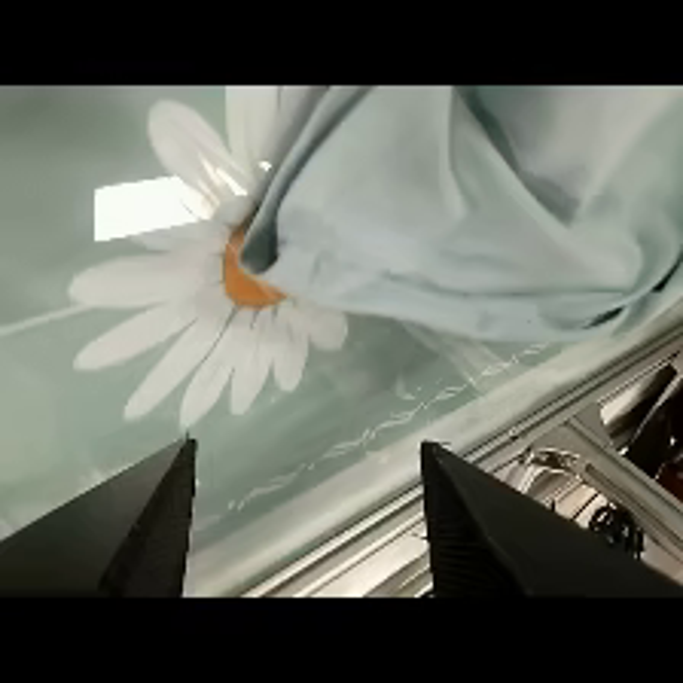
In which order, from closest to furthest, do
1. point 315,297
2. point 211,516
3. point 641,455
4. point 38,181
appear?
point 38,181 → point 315,297 → point 211,516 → point 641,455

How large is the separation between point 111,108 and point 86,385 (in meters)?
0.07

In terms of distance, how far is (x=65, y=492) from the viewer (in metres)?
0.21

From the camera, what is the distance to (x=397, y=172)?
0.708 ft

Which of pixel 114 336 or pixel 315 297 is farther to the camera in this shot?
pixel 315 297

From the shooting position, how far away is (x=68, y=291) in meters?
0.17

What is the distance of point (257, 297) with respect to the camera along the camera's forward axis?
215mm

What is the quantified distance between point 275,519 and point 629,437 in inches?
17.42

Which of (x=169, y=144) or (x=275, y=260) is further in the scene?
(x=275, y=260)

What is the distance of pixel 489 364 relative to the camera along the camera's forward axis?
1.205 ft

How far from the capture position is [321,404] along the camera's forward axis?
27.9 cm

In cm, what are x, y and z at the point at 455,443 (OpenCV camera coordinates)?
(7.6, 5.0, 40.6)

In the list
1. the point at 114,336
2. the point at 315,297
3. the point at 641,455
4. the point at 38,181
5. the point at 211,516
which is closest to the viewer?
the point at 38,181

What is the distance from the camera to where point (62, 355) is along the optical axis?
0.18 metres

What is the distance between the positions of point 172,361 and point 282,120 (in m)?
0.07

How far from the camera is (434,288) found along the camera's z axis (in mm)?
275

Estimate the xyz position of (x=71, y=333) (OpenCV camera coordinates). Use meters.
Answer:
(-0.060, -0.005, 0.177)

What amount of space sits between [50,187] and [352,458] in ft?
0.68

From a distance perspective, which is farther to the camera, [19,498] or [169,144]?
[19,498]

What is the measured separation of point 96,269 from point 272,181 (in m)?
0.05

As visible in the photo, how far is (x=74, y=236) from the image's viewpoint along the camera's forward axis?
0.16 metres

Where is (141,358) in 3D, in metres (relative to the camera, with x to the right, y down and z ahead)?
(-0.048, 0.001, 0.198)

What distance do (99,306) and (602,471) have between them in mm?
359
